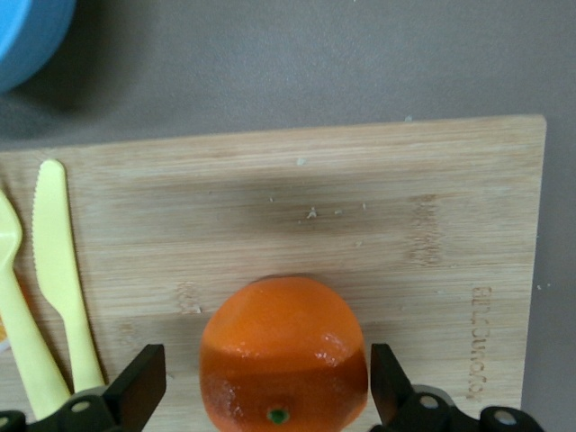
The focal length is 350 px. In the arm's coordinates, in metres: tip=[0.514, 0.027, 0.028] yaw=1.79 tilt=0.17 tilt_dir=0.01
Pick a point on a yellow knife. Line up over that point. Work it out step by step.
Yellow knife: at (55, 258)
Where the gripper would land: (269, 351)
Offset right in the picture: about -0.110 m
Offset up in the picture: about 0.041 m
Picture right, in the arm's axes = (cos(yaw), sin(yaw)) = (cos(1.79), sin(1.79)) = (-0.217, 0.976)
Picture up, in the arm's axes = (-sin(yaw), cos(yaw)) = (-0.976, -0.217)
Move = offset right * picture right + offset up * picture up = -0.110 * (-0.217, 0.976) + 0.041 * (-0.976, -0.217) = (-0.016, -0.116) m
Goal = tip + move = (0.514, 0.027) + (-0.016, -0.116) = (0.498, -0.089) m
Length of the move = sqrt((-0.016)^2 + (-0.116)^2) = 0.117 m
Lined up before the move (within 0.02 m)? 0.117 >= 0.02, so no
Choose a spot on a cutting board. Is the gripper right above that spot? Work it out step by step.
Cutting board: at (410, 216)
Where the gripper would land: (269, 351)
Offset right in the picture: about 0.069 m
Offset up in the picture: about 0.060 m
Picture right, in the arm's axes = (cos(yaw), sin(yaw)) = (cos(1.79), sin(1.79)) = (-0.217, 0.976)
Picture up, in the arm's axes = (-sin(yaw), cos(yaw)) = (-0.976, -0.217)
Move = offset right * picture right + offset up * picture up = 0.069 * (-0.217, 0.976) + 0.060 * (-0.976, -0.217) = (-0.074, 0.054) m
Goal = tip + move = (0.514, 0.027) + (-0.074, 0.054) = (0.440, 0.081) m
Length of the move = sqrt((-0.074)^2 + 0.054^2) = 0.092 m
Lined up (within 0.02 m)? 0.092 >= 0.02, so no
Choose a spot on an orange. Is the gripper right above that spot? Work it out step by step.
Orange: at (283, 359)
Where the gripper would land: (269, 351)
Offset right in the picture: about 0.009 m
Offset up in the picture: about 0.018 m, ignoring height (the point only appears below the landing spot because of the viewpoint)
Picture right, in the arm's axes = (cos(yaw), sin(yaw)) = (cos(1.79), sin(1.79)) = (-0.217, 0.976)
Picture up, in the arm's axes = (-sin(yaw), cos(yaw)) = (-0.976, -0.217)
Move = offset right * picture right + offset up * picture up = 0.009 * (-0.217, 0.976) + 0.018 * (-0.976, -0.217) = (-0.020, 0.005) m
Goal = tip + move = (0.514, 0.027) + (-0.020, 0.005) = (0.494, 0.032) m
Length of the move = sqrt((-0.020)^2 + 0.005^2) = 0.021 m
Lined up (within 0.02 m)? 0.021 >= 0.02, so no
